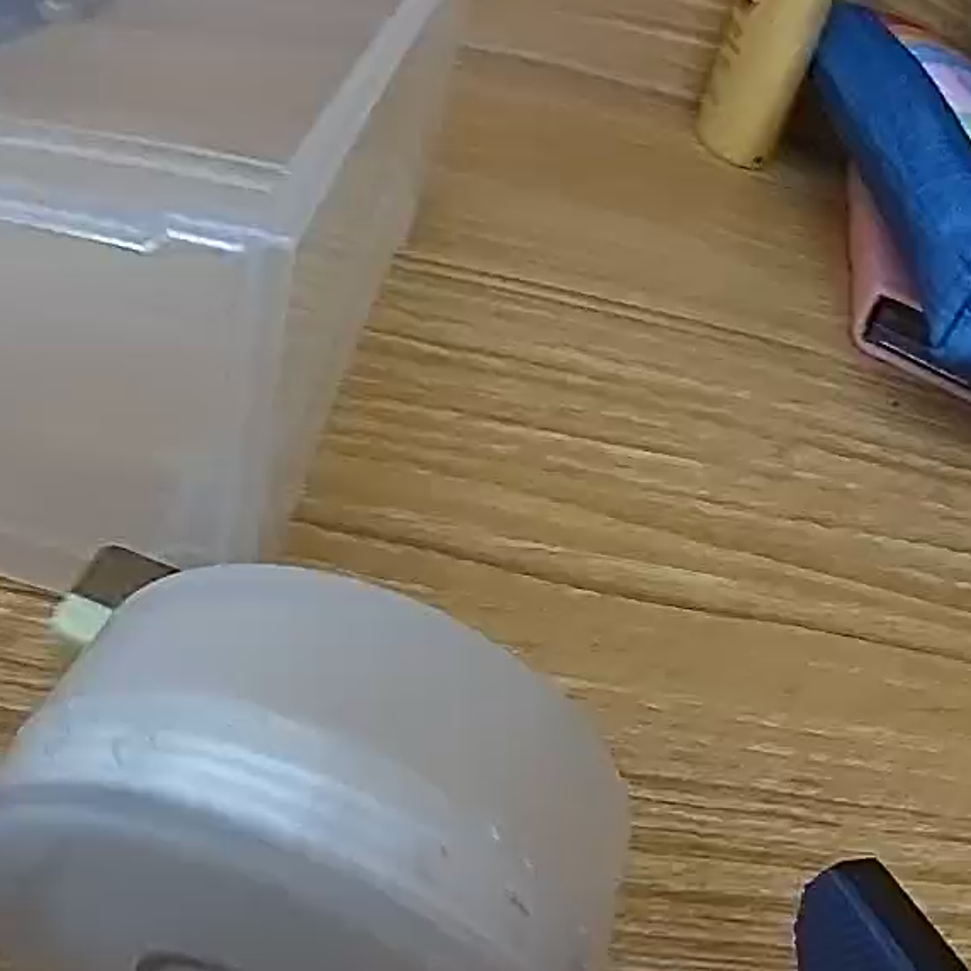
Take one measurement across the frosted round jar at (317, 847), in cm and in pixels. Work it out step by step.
Physical size ≈ 5.6 cm
Opposite edges: (17, 740), (605, 950)
Size in pixels = sqrt((605 - 17)^2 + (950 - 740)^2) = 624 px
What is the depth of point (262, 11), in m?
0.230
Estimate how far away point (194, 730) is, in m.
0.085
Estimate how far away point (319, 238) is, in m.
0.117
